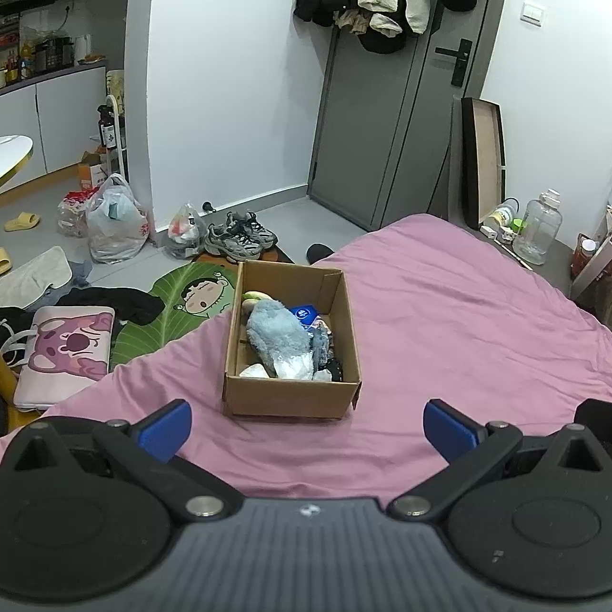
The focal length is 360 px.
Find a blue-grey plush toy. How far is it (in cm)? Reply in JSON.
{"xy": [279, 340], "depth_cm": 43.2}
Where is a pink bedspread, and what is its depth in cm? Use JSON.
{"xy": [454, 323], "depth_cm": 58.6}
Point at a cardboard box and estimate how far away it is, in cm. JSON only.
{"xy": [295, 285], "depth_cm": 51.7}
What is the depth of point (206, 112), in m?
1.152
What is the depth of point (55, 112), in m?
1.423
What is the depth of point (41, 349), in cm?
77.7
